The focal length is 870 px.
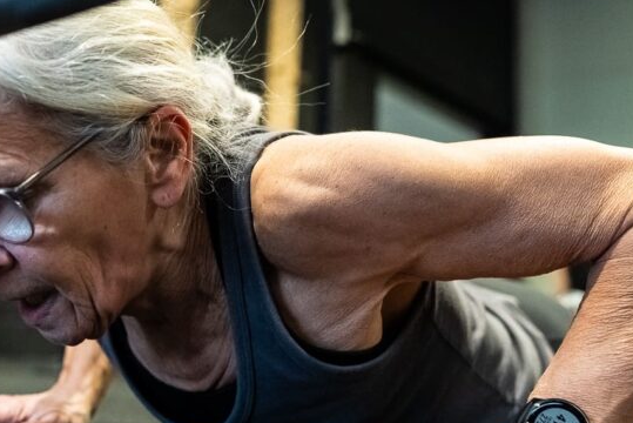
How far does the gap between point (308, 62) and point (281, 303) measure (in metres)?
2.87

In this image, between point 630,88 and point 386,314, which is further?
point 630,88

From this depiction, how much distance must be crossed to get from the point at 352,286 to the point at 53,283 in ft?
1.02

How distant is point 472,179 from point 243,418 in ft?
1.22

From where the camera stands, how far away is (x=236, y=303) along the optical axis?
0.92 metres

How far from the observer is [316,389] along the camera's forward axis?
95 cm

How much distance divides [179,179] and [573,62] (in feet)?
18.5

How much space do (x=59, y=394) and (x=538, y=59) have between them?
5.62 m

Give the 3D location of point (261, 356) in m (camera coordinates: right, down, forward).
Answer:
(-0.06, 0.15, 0.93)

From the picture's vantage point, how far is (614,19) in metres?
6.01

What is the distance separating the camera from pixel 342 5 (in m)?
3.79

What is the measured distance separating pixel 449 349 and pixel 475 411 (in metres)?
0.10

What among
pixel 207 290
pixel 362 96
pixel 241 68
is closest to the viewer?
pixel 207 290

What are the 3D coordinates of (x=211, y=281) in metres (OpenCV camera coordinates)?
(-0.12, 0.08, 1.00)

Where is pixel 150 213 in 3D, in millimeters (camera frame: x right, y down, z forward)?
(-180, 2, 934)

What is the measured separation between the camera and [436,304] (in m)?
1.09

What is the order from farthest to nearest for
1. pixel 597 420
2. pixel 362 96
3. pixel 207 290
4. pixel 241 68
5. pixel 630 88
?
pixel 630 88, pixel 362 96, pixel 241 68, pixel 207 290, pixel 597 420

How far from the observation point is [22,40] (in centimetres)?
85

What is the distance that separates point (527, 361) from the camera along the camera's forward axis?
1273mm

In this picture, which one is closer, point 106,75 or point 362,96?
point 106,75

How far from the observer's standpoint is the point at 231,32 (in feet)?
6.38

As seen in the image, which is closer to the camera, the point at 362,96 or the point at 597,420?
the point at 597,420

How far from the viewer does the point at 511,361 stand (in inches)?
48.5
